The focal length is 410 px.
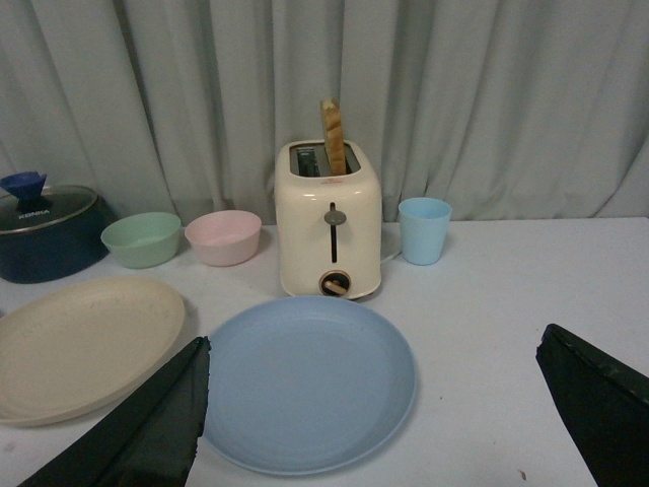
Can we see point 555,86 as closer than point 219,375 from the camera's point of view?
No

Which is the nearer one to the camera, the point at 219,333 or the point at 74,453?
the point at 74,453

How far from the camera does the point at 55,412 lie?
1.203 ft

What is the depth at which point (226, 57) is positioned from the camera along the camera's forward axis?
1.813ft

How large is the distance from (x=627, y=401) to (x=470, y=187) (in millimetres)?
642

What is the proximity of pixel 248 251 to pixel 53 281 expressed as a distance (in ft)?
0.95

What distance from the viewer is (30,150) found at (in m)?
0.64

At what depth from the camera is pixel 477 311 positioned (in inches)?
20.07

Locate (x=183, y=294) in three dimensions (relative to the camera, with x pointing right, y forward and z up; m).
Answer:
(-0.196, 0.556, -0.064)

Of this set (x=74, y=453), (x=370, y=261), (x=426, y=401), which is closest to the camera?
(x=74, y=453)

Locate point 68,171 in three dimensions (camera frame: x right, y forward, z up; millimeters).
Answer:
(-424, 661, 126)

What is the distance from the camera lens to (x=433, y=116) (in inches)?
23.57

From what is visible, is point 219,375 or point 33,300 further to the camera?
point 33,300

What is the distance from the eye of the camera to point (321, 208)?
45.5 centimetres

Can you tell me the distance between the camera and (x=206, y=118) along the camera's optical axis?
0.60 m

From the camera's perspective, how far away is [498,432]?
363 mm

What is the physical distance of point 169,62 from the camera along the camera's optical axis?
57.5 centimetres

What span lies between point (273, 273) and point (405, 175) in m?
0.27

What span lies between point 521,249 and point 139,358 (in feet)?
1.85

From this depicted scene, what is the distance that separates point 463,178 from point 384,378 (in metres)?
0.39

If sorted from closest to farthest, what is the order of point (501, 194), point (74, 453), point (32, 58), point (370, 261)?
point (74, 453), point (370, 261), point (32, 58), point (501, 194)

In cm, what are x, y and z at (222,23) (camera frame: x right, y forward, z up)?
(-13.6, 53.1, 29.8)

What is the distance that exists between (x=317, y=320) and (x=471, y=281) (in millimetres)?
230
